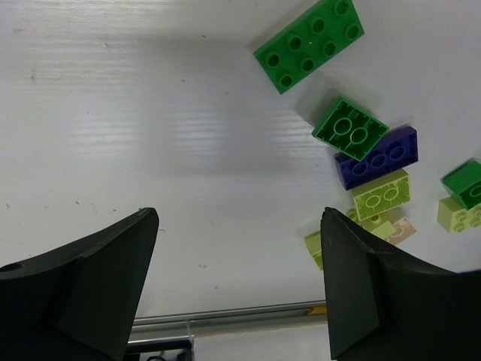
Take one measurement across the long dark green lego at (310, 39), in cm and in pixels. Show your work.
Physical span ~ 3.1 cm
Endpoints: (296, 20), (326, 61)
Span in the image = sqrt((326 - 296)**2 + (61 - 20)**2) = 51 px
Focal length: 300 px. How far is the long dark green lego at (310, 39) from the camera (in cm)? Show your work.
Distance from the camera = focal length * physical span / span in the image = 300 * 3.1 / 51 = 18.2 cm
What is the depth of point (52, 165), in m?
0.213
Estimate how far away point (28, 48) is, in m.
0.169
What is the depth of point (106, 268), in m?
0.102
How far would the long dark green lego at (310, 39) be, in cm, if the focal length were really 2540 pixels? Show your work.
Distance from the camera = focal length * physical span / span in the image = 2540 * 3.1 / 51 = 154.4 cm
